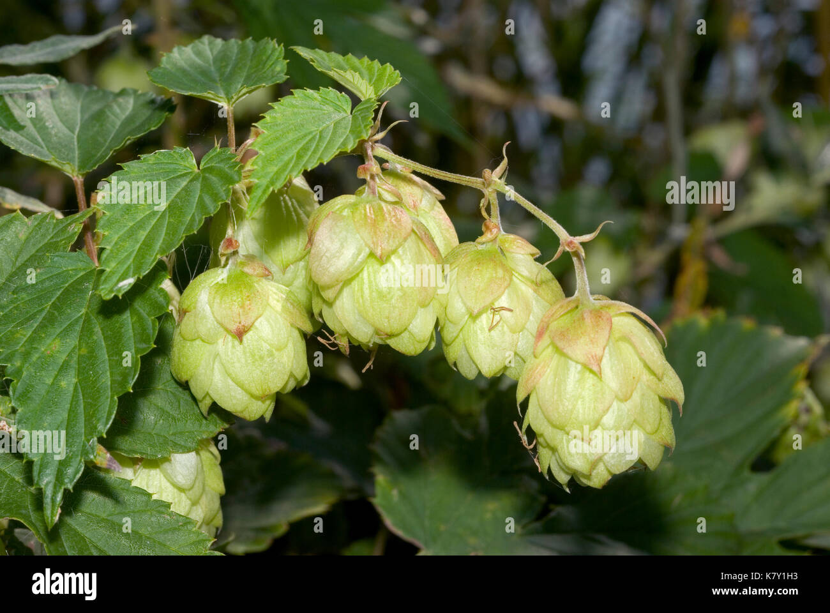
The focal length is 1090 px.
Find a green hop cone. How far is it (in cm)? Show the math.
Pixel: (597, 392)
Edge pixels: (592, 301), (604, 483)
Apparent size = √((604 - 592)² + (483 - 301)²) = 182 px
Physical size ≈ 3.3 cm
Distance = focal length × physical size / apparent size = 1090 × 3.3 / 182 = 19.8 cm
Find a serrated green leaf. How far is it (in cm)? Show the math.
Pixel: (454, 483)
Edge pixels: (376, 441), (540, 549)
Apparent size = √((540 - 376)² + (549 - 441)²) = 196 px
Physical size ≈ 5.1 cm
Distance = focal length × physical size / apparent size = 1090 × 5.1 / 196 = 28.4 cm
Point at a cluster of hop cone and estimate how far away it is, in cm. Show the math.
Pixel: (404, 314)
Edge pixels: (196, 276), (682, 389)
Apparent size = √((682 - 196)² + (389 - 276)²) = 499 px
Physical size ≈ 9.0 cm
Distance = focal length × physical size / apparent size = 1090 × 9.0 / 499 = 19.7 cm
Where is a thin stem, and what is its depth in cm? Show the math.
Pixel: (495, 210)
Edge pixels: (375, 143), (584, 260)
Apparent size = √((584 - 375)² + (260 - 143)²) = 240 px
Physical size ≈ 4.4 cm
Distance = focal length × physical size / apparent size = 1090 × 4.4 / 240 = 20.0 cm
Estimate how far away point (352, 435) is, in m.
0.343
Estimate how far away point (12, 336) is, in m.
0.189
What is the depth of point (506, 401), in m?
0.289
